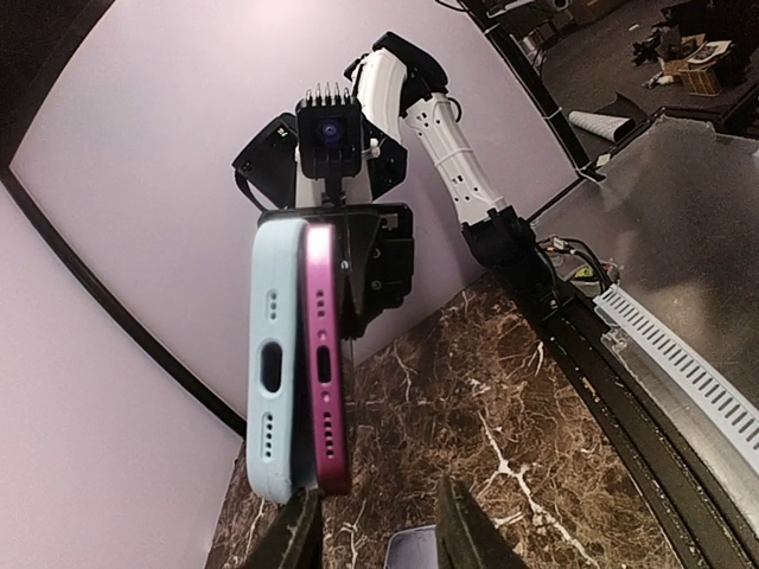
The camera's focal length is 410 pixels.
For the jaws to reach the magenta phone at (323, 320), they need to travel 1 centimeter to the left, 4 centimeters up and 1 centimeter forward.
